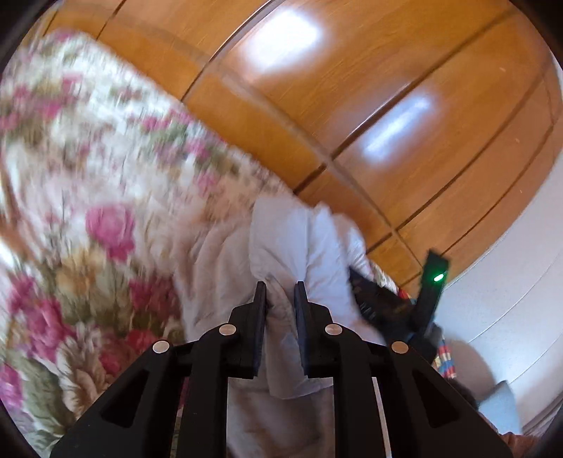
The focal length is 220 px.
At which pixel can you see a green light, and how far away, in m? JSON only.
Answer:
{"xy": [438, 277], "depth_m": 0.187}

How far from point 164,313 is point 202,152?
306 millimetres

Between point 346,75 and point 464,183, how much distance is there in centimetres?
58.1

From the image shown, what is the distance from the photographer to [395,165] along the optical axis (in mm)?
549

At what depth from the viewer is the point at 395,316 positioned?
0.192 meters

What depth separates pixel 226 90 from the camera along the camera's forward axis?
41.2 cm

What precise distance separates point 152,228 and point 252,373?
198mm

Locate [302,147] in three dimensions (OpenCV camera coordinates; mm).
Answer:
(55, -221, 516)

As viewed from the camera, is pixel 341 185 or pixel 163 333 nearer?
pixel 163 333

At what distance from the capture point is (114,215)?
0.174 meters

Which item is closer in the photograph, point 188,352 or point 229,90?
point 188,352

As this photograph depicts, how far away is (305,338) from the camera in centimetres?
7.4

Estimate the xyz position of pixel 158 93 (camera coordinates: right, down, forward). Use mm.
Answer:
(-276, -321, 358)

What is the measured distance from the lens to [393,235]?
28.24 inches

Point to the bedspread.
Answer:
(88, 176)

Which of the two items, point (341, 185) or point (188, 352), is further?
point (341, 185)

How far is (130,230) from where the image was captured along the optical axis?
181 millimetres

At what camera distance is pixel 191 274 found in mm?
204

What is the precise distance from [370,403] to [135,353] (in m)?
0.152
